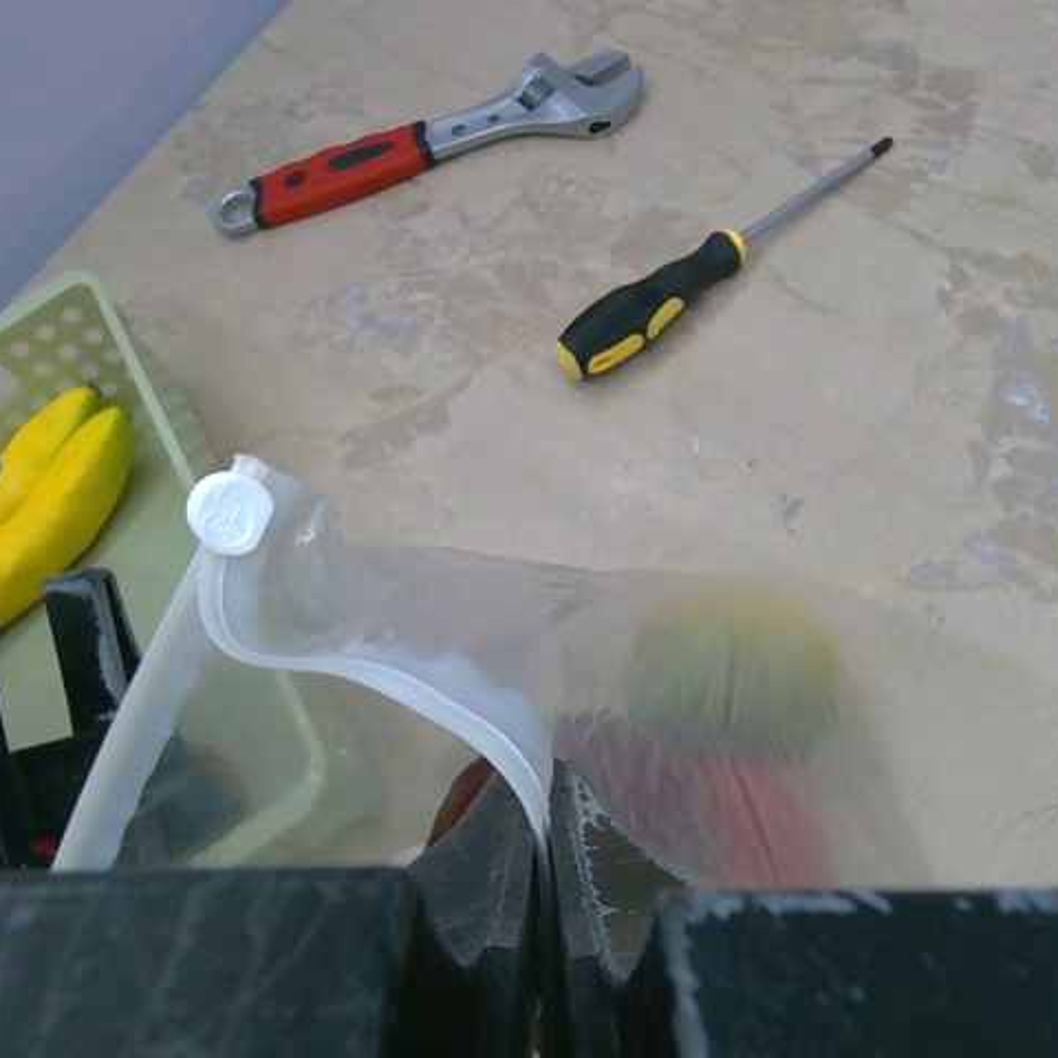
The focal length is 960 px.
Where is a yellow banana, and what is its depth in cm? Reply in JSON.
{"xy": [42, 538], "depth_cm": 46.1}
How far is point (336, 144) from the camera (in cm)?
57.2
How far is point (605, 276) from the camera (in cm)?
48.1
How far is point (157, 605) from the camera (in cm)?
46.0
